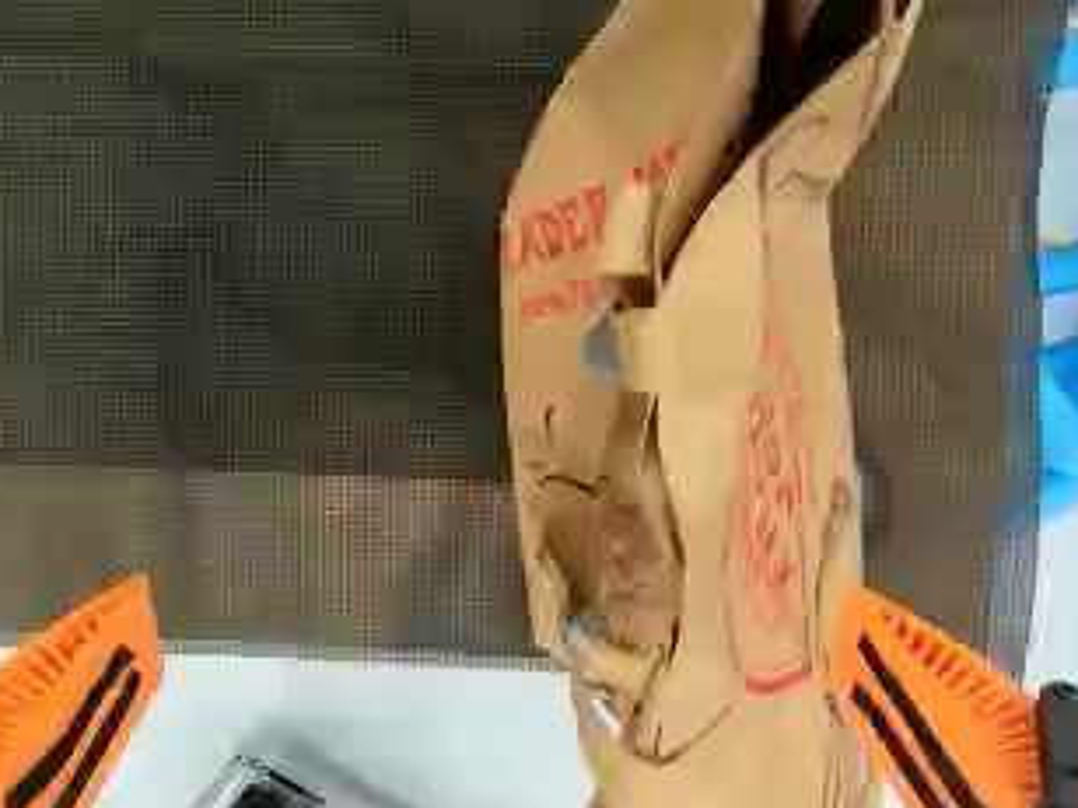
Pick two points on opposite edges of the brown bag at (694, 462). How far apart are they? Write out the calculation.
True span: about 19.3 cm
Opposite edges: (513, 446), (854, 477)
Apparent span = sqrt((854 - 513)^2 + (477 - 446)^2) = 342 px
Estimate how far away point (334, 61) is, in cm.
50.9
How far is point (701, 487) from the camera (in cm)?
21.6
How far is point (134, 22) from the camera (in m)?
0.512
